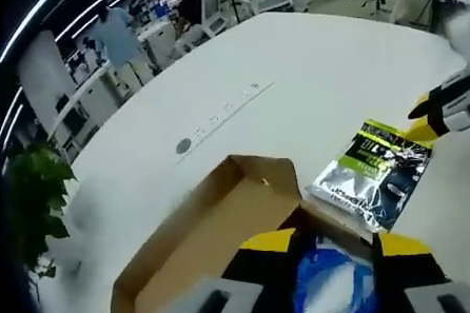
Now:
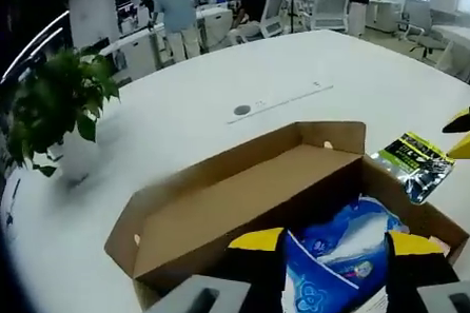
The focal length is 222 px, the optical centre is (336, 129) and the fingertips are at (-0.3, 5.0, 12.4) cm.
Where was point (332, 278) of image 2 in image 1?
out of view
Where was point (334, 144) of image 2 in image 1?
[270, 183]
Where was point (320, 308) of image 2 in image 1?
out of view
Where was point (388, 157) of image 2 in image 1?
[349, 164]
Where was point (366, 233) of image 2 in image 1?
[330, 292]
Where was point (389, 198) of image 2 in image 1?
[347, 242]
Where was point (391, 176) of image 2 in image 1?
[342, 217]
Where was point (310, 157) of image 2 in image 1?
[253, 199]
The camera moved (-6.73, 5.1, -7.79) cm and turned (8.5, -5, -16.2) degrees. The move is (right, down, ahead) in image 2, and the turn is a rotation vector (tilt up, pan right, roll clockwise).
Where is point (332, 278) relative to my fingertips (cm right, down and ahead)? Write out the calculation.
Same point in image 1: out of view, so can't triangulate
Depth by eye ≈ 17.6 cm
Right of the camera ≈ -0.4 cm
Down from the camera ≈ 14.1 cm
From the fingertips = (right, down, depth) - fingertips = (-0.4, 14.1, 17.6) - (-0.3, 5.0, 12.4) = (-0.1, 9.1, 5.2) cm
Between the fingers? no
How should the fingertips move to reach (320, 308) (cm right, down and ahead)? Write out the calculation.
Same point in image 1: out of view, so can't triangulate
Depth by eye ≈ 15.4 cm
Right of the camera ≈ -1.5 cm
Down from the camera ≈ 16.3 cm
From the fingertips = (right, down, depth) - fingertips = (-1.5, 16.3, 15.4) - (-0.3, 5.0, 12.4) = (-1.2, 11.3, 3.0) cm
Between the fingers? no
